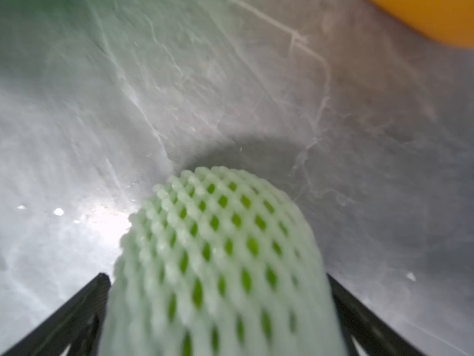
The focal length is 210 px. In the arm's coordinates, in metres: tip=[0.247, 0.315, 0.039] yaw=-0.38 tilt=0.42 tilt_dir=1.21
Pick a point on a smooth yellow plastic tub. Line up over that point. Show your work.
Smooth yellow plastic tub: at (450, 14)
Spot straight below the gripper: (208, 256)
Gap right in the image ≈ 0.104 m
Gap up in the image ≈ 0.115 m
Image right, in the arm's axes = (cos(yaw), sin(yaw)) = (cos(-0.38), sin(-0.38)) = (0.929, -0.371)
Image up, in the arm's axes = (-sin(yaw), cos(yaw)) = (0.371, 0.929)
Move = gap right * image right + gap up * image up = 0.104 * (0.929, -0.371) + 0.115 * (0.371, 0.929) = (0.139, 0.068) m
Target = tip + move = (0.247, 0.315) + (0.139, 0.068) = (0.386, 0.383) m
Length of the move = sqrt(0.139^2 + 0.068^2) = 0.155 m
Already lined up (within 0.02 m)? 0.155 >= 0.02, so no
